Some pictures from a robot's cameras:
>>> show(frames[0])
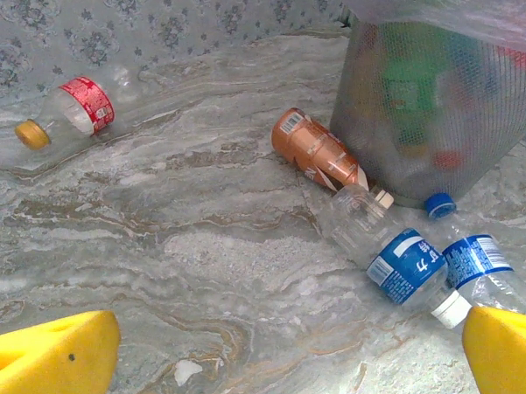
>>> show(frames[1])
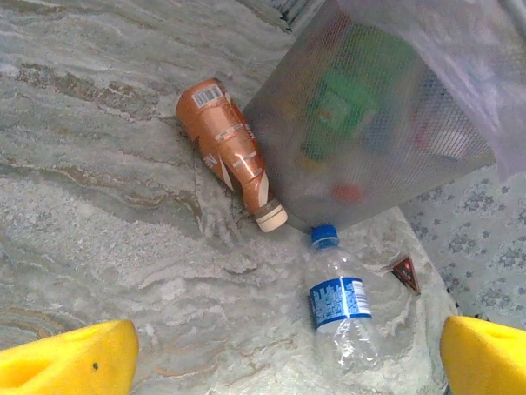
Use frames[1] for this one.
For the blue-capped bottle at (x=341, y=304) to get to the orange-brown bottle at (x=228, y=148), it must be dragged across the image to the left.
